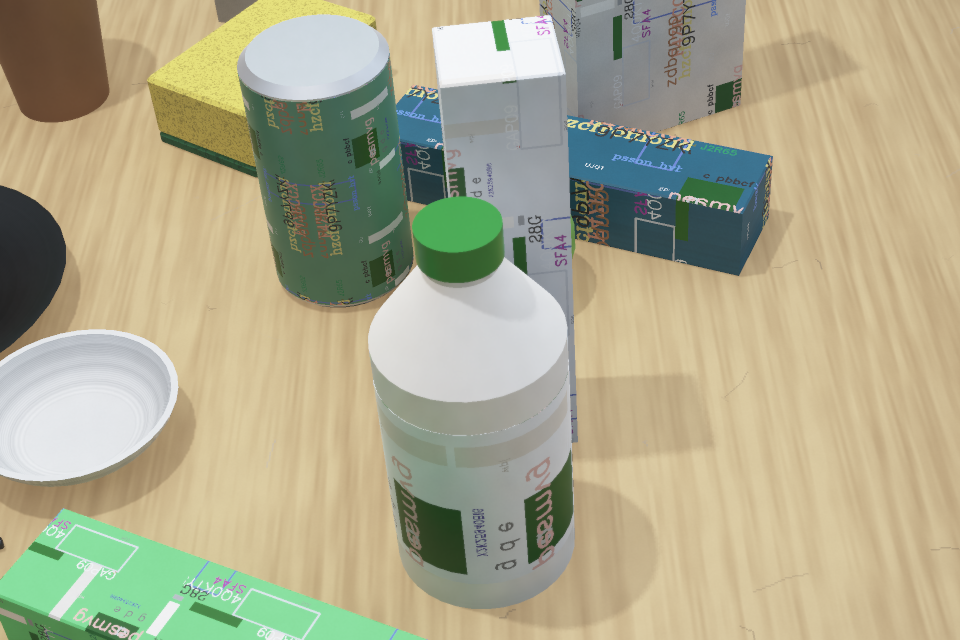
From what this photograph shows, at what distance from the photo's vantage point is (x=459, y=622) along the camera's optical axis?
1.941ft

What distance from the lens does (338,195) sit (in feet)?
2.250

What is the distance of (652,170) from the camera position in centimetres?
73.5

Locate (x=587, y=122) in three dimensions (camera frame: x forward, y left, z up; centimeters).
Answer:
(76.8, -5.3, 9.7)

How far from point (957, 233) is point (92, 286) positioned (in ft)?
1.360

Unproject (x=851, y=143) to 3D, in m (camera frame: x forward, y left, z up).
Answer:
(0.805, -0.191, 0.091)

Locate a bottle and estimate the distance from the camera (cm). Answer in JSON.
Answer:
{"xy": [475, 414], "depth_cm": 52.7}

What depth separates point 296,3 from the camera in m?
0.867

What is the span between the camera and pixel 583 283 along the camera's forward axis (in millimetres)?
735

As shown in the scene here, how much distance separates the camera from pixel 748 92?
0.846 meters

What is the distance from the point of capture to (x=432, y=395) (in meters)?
0.525

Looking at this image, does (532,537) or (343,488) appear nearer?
(532,537)

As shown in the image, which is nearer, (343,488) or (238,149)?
(343,488)

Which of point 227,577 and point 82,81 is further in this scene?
point 82,81

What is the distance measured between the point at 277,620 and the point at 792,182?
0.368 m

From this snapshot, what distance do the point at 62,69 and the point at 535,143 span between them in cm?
38.5

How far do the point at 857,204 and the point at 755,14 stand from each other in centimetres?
18.5

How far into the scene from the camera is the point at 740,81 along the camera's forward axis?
2.709ft
